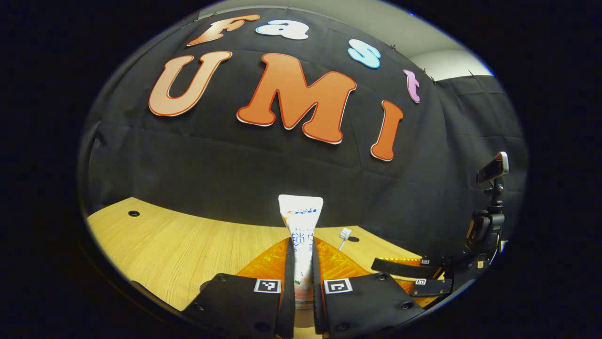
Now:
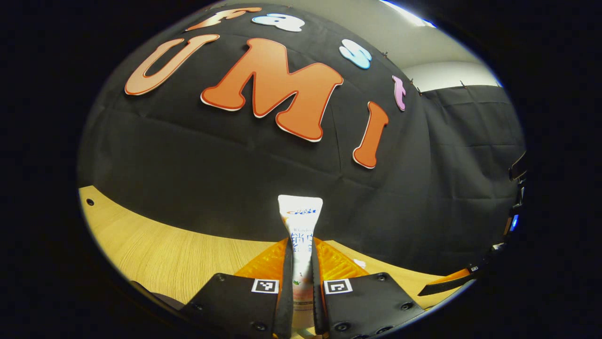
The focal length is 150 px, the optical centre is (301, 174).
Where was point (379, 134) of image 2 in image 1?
[395, 129]
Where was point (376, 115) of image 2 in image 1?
[390, 112]
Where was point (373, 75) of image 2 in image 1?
[384, 72]
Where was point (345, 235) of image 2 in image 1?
[368, 221]
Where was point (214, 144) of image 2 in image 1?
[255, 153]
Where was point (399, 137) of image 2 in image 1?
[414, 130]
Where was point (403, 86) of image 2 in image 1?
[416, 78]
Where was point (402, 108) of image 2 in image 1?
[417, 100]
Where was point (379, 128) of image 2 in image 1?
[394, 124]
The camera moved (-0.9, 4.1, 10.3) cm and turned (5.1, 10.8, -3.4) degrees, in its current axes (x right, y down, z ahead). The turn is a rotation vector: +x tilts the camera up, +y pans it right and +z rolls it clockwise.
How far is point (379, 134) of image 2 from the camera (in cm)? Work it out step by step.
Match in image 1: (395, 129)
Lens distortion: too large to triangulate
Depth ≈ 59.4 cm
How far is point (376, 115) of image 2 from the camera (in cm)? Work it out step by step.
Match in image 1: (390, 112)
Lens distortion: too large to triangulate
Depth ≈ 56.7 cm
